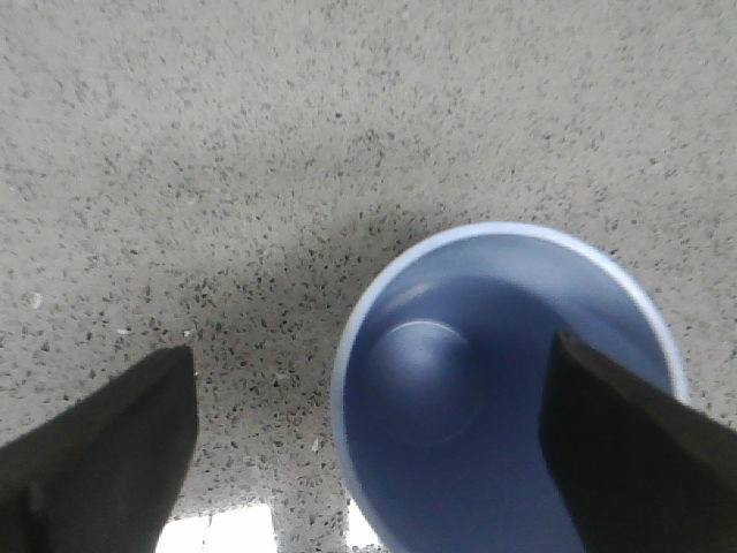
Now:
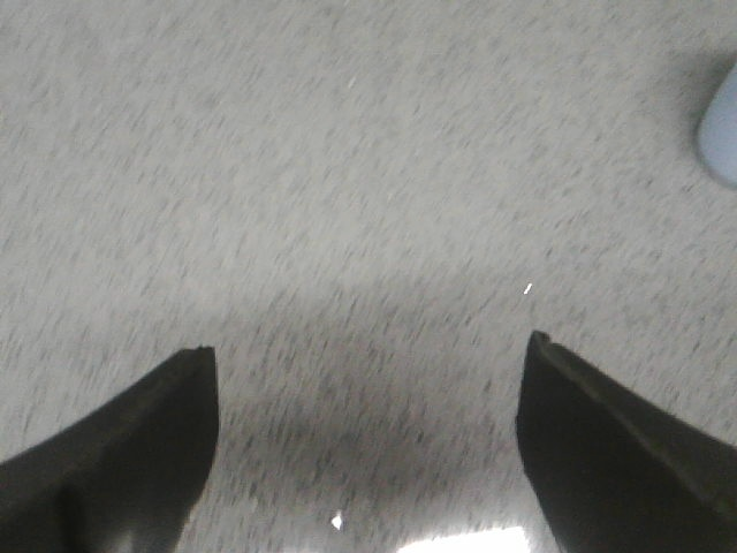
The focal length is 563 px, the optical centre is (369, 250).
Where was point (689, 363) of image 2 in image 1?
out of view
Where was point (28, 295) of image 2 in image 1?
out of view
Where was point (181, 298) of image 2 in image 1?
out of view
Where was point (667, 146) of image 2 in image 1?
out of view
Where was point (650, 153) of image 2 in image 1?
out of view
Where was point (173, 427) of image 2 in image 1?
on the gripper
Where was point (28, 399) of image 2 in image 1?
out of view
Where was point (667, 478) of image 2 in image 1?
on the gripper
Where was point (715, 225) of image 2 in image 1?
out of view
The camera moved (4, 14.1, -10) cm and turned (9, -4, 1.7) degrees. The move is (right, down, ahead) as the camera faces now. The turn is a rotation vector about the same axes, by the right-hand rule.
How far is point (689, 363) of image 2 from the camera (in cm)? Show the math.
In image 1: out of view, so can't triangulate
Depth ≈ 27.5 cm
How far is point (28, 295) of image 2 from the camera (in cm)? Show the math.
In image 1: out of view, so can't triangulate
Depth ≈ 27.9 cm
